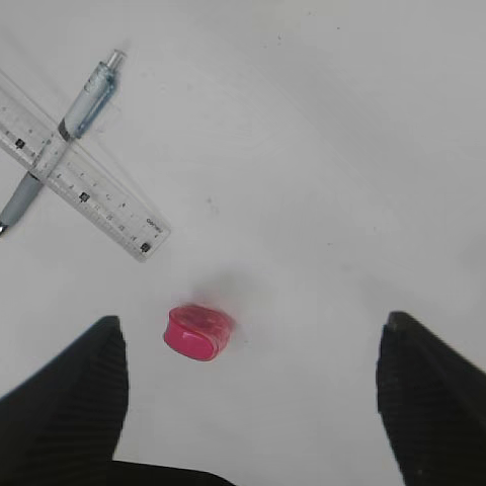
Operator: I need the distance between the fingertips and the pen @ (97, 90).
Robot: 23.3 cm.
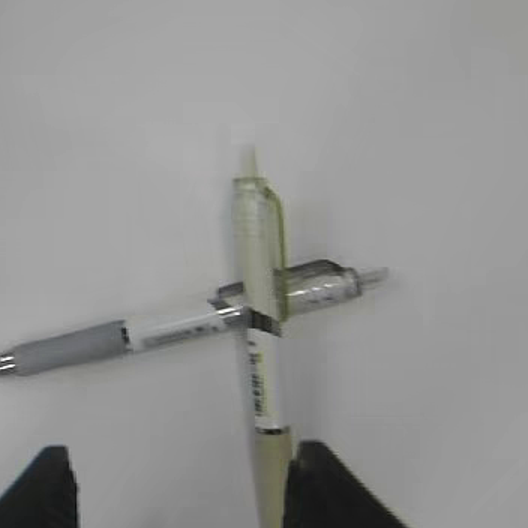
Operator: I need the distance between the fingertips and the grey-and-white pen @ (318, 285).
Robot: 15.0 cm.
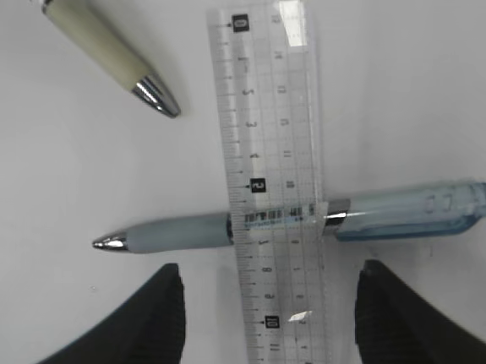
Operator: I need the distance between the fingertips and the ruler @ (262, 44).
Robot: 7.0 cm.
